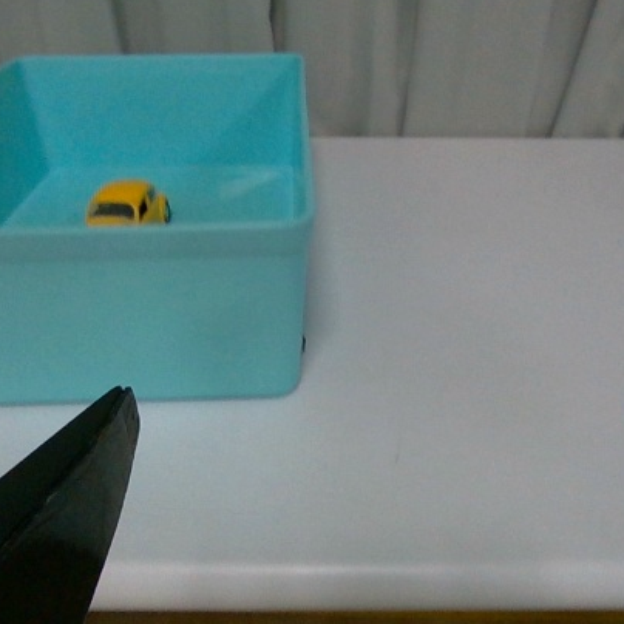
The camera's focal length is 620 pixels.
lateral correction for the yellow beetle toy ... Left
lateral correction for the turquoise box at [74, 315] ... Left
the yellow beetle toy ahead of fingertips along the approach axis ... 33.4cm
fingertip advance needed to reach the turquoise box ... 15.9cm
